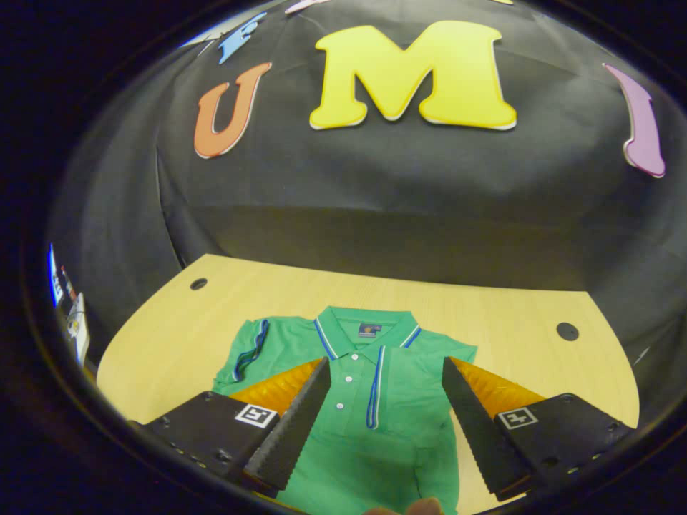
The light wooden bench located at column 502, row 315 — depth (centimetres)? The depth is 33.5 cm.
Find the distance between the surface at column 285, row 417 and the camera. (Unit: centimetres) 7.3 cm or so.
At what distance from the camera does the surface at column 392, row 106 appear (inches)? The camera is 10.9 in from the surface at column 392, row 106.
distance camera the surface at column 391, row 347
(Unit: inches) 12.3 in, roughly.
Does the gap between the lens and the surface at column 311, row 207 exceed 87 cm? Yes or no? no
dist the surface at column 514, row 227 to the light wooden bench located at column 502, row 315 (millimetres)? Best guess: 187 mm.
